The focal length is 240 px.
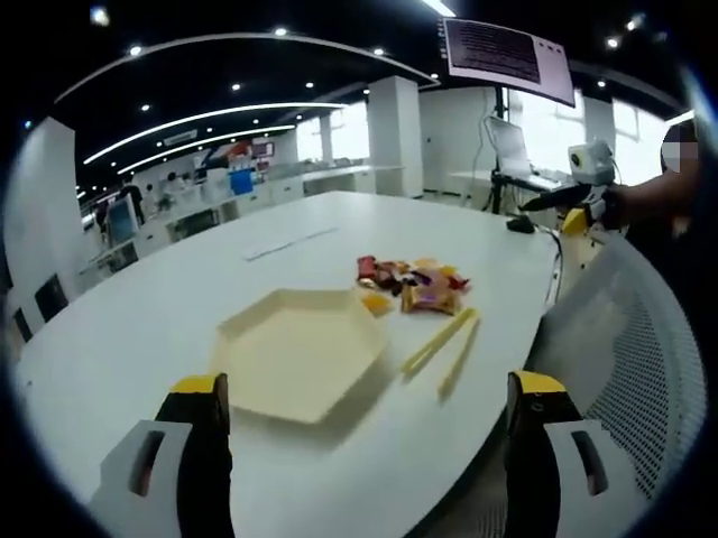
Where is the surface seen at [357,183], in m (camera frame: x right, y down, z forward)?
(-0.136, -1.238, 3.091)

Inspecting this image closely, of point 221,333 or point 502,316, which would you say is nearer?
point 221,333

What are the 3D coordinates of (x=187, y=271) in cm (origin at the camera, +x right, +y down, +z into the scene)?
(-49.3, -0.5, 51.8)

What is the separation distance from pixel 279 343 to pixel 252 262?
31.6 centimetres

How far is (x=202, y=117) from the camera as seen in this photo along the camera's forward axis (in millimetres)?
3426

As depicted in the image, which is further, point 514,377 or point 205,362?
point 205,362

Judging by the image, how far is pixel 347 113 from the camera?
4.930 m

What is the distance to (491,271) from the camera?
41.0 centimetres

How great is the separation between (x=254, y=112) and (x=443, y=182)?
199.35 inches

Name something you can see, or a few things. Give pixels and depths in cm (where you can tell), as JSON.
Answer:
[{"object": "monitor", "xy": [505, 56]}, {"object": "pale yellow hexagonal container", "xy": [297, 353], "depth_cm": 26.4}]

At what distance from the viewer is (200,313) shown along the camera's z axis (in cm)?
34.8

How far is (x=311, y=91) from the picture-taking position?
412.9cm

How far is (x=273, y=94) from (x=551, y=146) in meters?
5.659

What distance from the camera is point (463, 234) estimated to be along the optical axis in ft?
1.933

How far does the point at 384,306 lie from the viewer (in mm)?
335

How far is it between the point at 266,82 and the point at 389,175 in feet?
10.426

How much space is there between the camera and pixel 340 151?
544.0cm

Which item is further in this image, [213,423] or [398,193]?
[398,193]
